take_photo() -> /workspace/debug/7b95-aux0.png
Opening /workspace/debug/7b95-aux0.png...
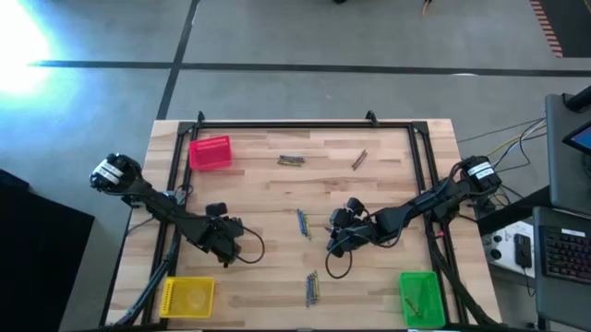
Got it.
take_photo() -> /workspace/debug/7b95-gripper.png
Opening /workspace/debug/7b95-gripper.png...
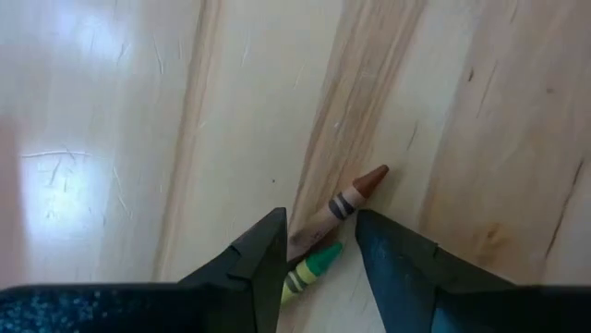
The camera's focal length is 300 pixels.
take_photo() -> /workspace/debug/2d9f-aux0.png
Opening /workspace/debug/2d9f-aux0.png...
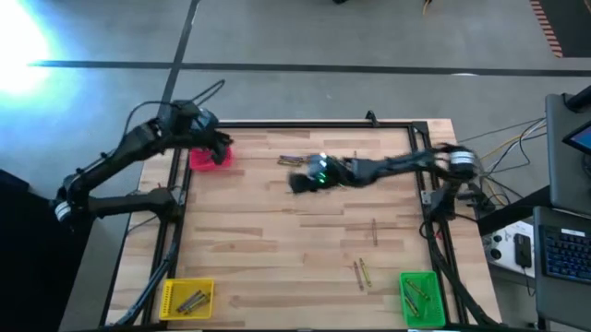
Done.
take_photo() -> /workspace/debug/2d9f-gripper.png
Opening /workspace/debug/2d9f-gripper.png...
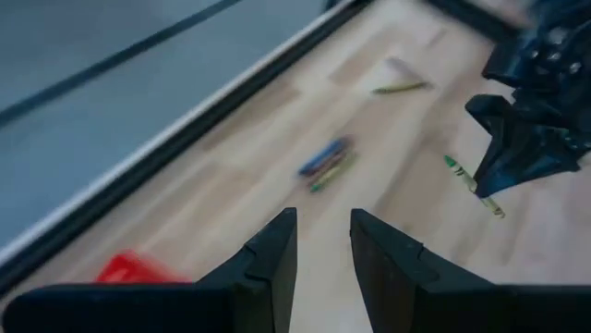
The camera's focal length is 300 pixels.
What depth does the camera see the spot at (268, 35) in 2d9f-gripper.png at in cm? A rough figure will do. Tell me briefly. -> About 178 cm.
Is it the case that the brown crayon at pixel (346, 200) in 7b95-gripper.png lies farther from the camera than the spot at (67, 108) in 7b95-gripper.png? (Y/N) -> N
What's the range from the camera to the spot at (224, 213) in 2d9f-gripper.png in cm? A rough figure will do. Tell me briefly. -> Close to 35 cm.
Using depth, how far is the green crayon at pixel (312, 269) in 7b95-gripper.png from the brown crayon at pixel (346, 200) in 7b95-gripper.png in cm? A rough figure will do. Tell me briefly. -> About 3 cm, straight-line.
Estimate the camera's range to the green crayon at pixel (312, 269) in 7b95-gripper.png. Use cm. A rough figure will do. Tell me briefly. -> Close to 11 cm.
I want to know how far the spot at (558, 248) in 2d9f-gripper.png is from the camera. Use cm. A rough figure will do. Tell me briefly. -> 40 cm or so.
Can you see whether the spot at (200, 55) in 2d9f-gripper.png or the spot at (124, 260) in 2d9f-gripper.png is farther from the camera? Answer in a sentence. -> My answer is the spot at (200, 55) in 2d9f-gripper.png.
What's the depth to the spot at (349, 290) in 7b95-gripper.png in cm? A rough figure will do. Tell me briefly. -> Roughly 11 cm from the viewpoint.
